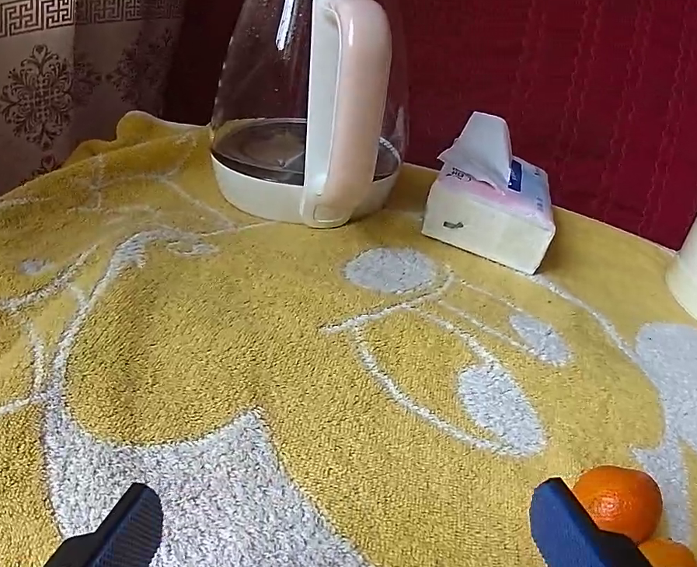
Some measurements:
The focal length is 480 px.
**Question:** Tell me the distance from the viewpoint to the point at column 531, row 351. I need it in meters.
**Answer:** ~0.25 meters

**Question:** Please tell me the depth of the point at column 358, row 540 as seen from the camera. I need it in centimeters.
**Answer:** ~15 centimeters

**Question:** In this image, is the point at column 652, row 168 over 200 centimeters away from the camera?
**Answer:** no

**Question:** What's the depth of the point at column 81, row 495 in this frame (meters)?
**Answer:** ~0.14 meters

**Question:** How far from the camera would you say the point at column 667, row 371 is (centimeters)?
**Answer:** ~26 centimeters

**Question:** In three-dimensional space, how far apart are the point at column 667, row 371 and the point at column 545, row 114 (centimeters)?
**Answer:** ~64 centimeters

